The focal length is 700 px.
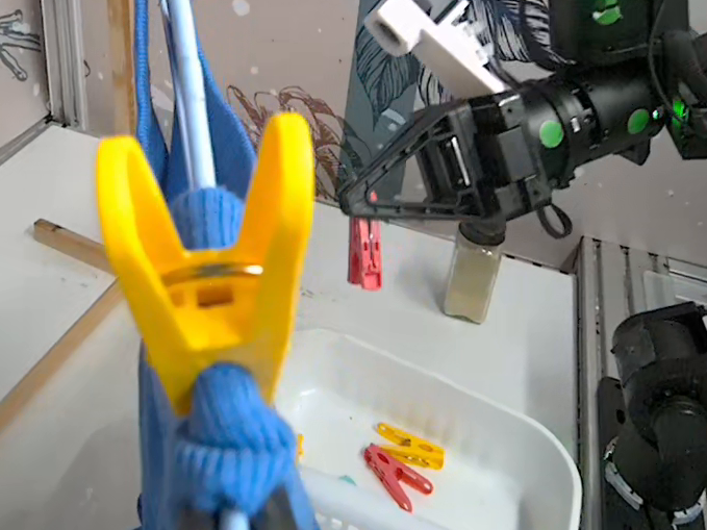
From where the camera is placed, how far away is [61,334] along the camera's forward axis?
26.31 inches

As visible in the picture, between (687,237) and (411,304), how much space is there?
337 mm

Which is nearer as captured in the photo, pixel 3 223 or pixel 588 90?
pixel 588 90

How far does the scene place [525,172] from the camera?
1.377 ft

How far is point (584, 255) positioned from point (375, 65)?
1.039 ft

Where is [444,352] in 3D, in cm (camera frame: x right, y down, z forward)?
(8.0, 7.2, 74.4)

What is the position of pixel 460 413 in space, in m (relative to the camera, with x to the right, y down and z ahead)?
(0.079, 0.106, 0.633)

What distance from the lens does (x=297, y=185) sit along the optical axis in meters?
0.092

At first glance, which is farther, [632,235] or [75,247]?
[632,235]

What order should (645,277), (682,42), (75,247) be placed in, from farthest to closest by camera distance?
(645,277) > (75,247) > (682,42)

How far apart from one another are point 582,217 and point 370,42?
12.55 inches

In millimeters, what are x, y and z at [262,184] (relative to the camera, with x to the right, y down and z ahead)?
(-13, -11, 95)

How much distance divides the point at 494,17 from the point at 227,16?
12.80 inches

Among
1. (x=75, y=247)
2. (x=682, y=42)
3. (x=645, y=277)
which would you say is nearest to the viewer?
(x=682, y=42)

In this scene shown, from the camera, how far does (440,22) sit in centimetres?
42.5

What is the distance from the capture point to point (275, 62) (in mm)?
882

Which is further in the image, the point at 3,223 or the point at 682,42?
the point at 3,223

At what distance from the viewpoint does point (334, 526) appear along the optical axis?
1.587 ft

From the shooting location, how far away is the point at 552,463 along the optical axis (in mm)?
603

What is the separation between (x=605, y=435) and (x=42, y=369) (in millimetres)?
496

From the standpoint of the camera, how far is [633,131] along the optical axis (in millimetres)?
453

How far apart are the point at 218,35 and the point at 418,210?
21.61 inches

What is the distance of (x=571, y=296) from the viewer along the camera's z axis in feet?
2.754
